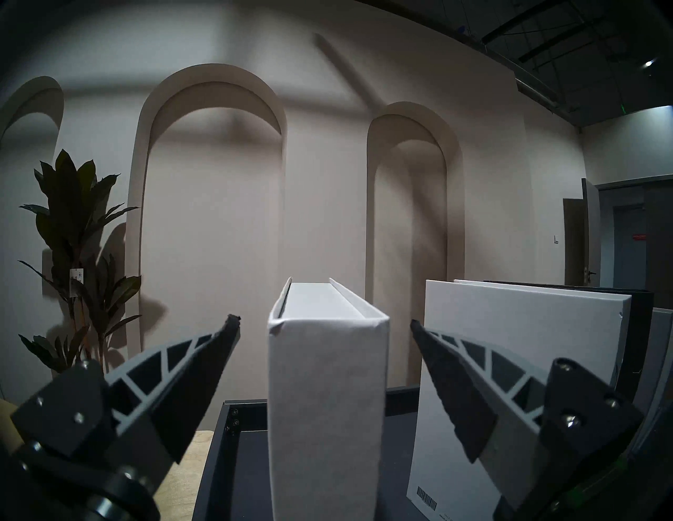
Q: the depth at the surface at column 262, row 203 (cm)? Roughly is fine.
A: About 154 centimeters
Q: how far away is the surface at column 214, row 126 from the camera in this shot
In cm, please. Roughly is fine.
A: About 145 centimeters
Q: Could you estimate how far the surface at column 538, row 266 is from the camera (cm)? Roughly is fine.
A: About 238 centimeters
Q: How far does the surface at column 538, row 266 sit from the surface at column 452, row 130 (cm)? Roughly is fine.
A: About 173 centimeters
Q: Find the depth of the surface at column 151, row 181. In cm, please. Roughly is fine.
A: About 135 centimeters
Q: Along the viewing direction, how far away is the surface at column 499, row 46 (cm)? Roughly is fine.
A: About 243 centimeters
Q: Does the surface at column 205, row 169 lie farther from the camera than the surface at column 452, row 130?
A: No
